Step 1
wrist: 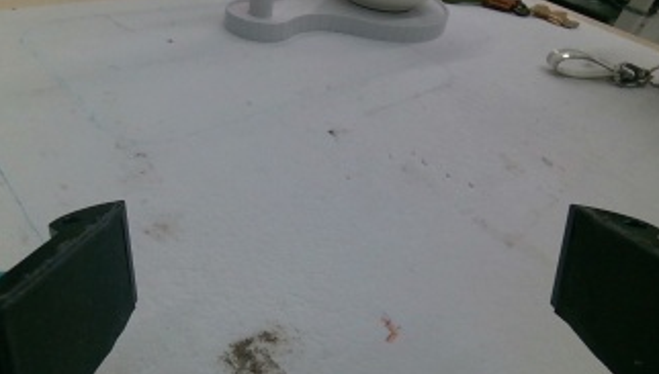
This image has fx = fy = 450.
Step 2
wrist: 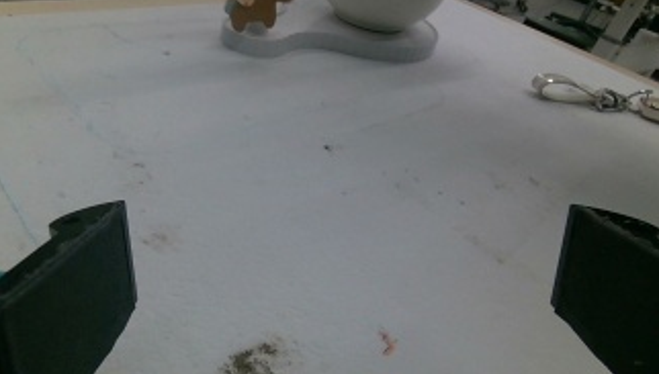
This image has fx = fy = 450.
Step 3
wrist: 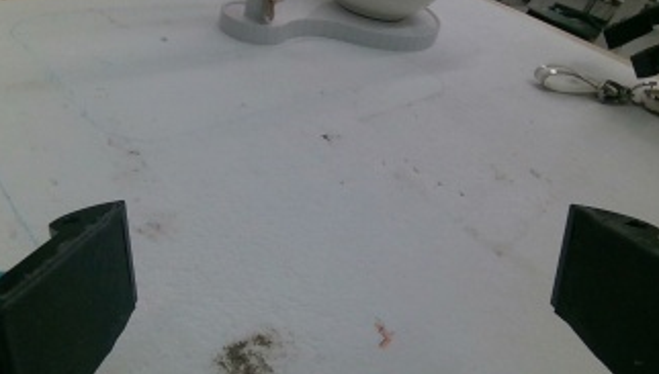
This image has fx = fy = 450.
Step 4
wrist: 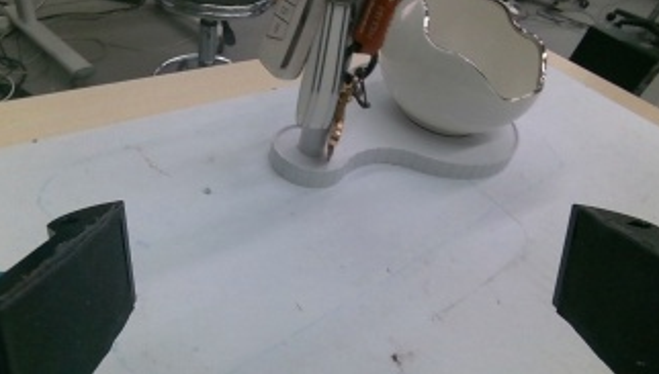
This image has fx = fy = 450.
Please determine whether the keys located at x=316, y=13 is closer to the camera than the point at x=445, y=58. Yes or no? Yes
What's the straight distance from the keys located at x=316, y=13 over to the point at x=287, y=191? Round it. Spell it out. Twelve centimetres
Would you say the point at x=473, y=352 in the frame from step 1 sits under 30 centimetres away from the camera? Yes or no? Yes
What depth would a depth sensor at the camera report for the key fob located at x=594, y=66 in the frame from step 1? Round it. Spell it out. Forty-seven centimetres
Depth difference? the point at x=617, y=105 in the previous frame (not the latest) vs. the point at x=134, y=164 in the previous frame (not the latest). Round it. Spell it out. Twenty-four centimetres
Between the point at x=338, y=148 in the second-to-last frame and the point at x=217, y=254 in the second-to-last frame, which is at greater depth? The point at x=338, y=148 in the second-to-last frame
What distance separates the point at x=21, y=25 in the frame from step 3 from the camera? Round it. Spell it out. Thirty centimetres
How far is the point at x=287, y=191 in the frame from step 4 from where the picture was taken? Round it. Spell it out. Thirty-one centimetres
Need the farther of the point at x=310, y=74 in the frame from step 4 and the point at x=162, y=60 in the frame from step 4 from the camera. The point at x=162, y=60 in the frame from step 4
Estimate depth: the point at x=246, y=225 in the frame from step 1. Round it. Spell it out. Twenty-one centimetres
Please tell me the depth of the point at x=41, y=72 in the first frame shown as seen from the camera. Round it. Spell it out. Twenty-seven centimetres
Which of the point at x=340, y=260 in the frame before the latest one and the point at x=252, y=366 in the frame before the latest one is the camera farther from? The point at x=340, y=260 in the frame before the latest one
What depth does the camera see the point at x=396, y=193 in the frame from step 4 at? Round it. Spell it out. Thirty-three centimetres
